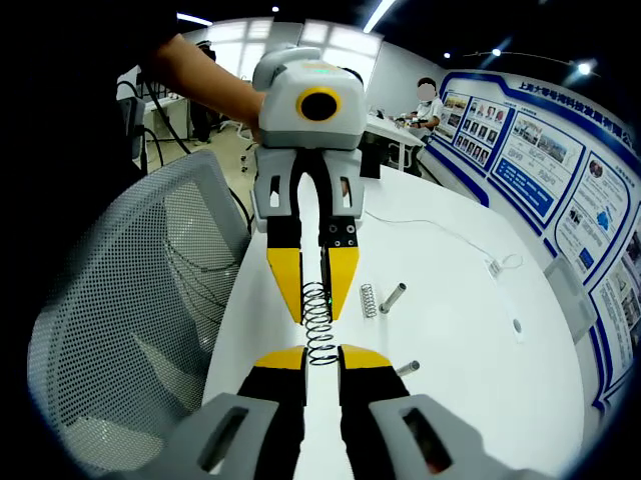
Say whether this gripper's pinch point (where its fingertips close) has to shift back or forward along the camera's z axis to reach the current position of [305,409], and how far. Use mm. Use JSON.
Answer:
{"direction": "forward", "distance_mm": 48}

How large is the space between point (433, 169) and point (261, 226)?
170.58 inches

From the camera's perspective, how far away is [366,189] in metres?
0.568

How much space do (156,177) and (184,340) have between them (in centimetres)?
20.1

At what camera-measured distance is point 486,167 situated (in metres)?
2.110

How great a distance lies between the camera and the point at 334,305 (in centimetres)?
13.8

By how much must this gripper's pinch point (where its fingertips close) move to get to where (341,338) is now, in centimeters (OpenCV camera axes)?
(1.7, 5.2, 12.1)

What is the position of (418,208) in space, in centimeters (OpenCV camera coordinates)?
(27.5, -11.5, 56.8)

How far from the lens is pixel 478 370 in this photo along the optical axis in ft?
0.759

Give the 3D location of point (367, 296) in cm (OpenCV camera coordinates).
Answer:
(6.1, 6.9, 29.0)

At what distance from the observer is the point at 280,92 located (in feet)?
0.303

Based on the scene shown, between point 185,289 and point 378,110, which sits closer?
point 185,289

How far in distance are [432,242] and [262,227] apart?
17.14 inches

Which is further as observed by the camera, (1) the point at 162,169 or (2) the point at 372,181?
(2) the point at 372,181

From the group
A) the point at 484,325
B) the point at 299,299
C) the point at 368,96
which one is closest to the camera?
the point at 299,299

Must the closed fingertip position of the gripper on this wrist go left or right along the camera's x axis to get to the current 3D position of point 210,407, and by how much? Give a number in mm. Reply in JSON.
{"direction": "left", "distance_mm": 41}

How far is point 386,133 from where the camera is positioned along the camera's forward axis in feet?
5.992

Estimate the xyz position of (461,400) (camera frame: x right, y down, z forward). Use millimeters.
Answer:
(196, 219, 193)

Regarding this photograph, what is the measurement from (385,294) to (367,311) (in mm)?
52

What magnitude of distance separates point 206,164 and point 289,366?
0.269 metres

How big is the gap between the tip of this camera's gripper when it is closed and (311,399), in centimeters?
11.7

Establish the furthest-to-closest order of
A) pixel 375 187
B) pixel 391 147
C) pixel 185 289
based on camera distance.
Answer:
pixel 391 147, pixel 375 187, pixel 185 289

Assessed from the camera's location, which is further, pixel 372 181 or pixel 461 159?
pixel 461 159

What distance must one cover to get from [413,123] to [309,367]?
103.36 inches

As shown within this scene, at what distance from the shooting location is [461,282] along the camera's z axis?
37.6 centimetres

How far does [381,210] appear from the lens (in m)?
0.502

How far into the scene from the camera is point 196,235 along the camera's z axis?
25.2cm
